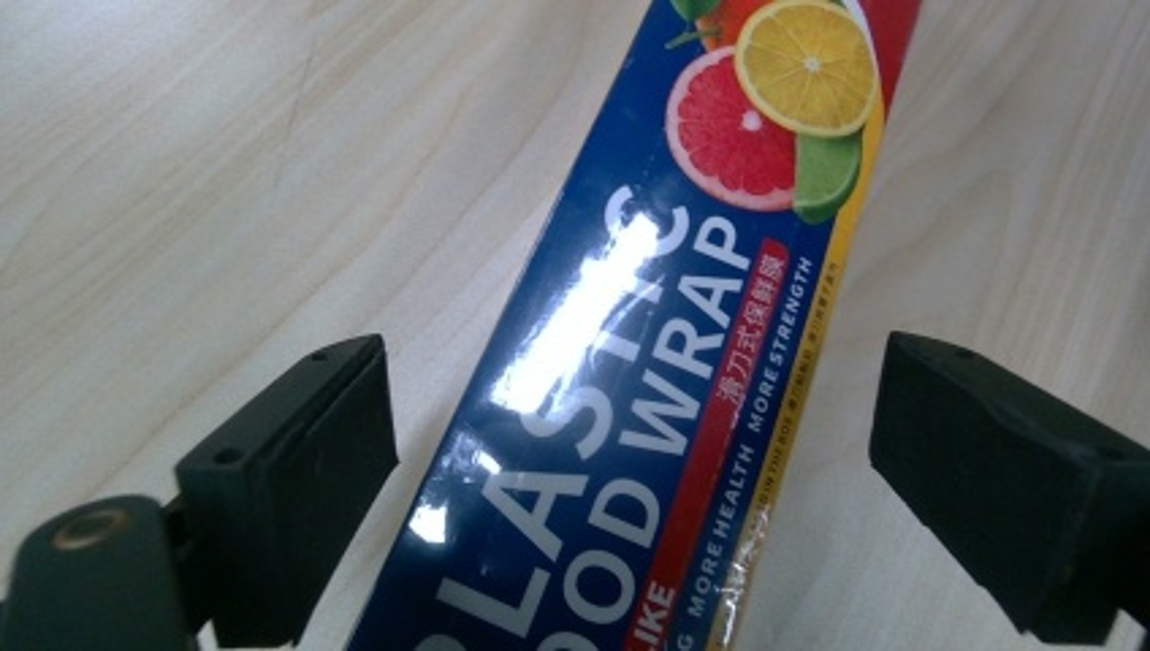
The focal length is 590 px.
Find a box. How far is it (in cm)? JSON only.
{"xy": [589, 516], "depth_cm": 8.4}
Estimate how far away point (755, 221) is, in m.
0.098
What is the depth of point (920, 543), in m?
0.144
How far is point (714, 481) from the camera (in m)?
0.087
